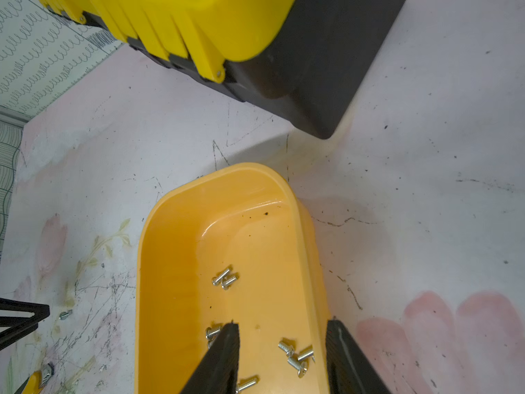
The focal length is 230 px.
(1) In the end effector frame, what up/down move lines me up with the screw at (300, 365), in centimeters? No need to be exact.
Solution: 11 cm down
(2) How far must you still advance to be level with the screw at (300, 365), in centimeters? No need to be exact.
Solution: 5 cm
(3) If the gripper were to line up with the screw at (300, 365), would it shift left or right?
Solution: right
